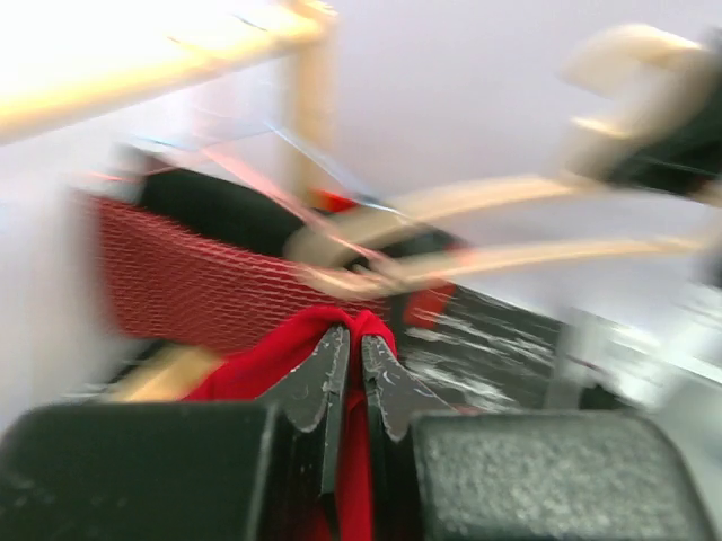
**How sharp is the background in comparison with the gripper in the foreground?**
The background is noticeably blurred, whereas the gripper in the foreground is comparatively sharp.

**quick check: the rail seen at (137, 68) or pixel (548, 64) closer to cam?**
The rail seen at (137, 68)

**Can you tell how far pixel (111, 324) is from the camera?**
Approximately 71.2 cm

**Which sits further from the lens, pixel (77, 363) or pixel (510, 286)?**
Pixel (510, 286)

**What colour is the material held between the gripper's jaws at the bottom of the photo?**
The material held between the jaws is bright red.

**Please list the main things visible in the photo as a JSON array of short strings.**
["dark gripper jaws", "red fabric-like material", "dark red textured material", "light wooden bars", "curved light-coloured pieces", "black material", "pale wall or backdrop"]

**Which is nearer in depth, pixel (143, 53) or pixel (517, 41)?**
Pixel (143, 53)

